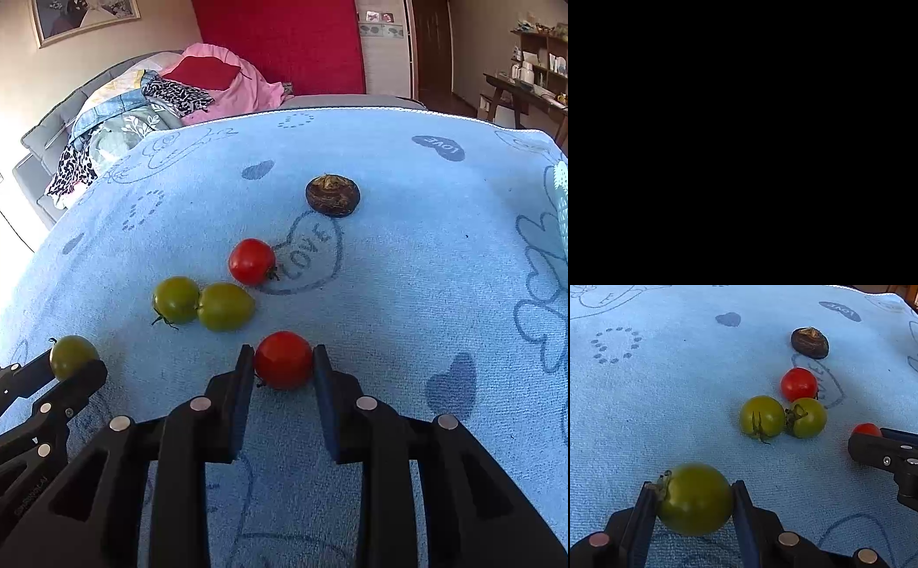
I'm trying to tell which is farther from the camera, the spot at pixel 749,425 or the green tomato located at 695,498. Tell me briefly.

The farther one is the spot at pixel 749,425.

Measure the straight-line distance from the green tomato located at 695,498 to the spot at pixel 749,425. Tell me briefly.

~77 millimetres

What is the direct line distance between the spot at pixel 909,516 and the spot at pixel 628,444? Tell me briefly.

~200 millimetres

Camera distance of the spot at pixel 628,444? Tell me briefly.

154 millimetres.

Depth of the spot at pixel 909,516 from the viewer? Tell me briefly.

It's 159 millimetres away.

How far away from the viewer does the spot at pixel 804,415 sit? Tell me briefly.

Looks like 173 millimetres.

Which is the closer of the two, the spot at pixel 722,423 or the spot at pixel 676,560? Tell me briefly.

The spot at pixel 676,560, I think.

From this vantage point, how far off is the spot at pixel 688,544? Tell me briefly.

124 millimetres or so.

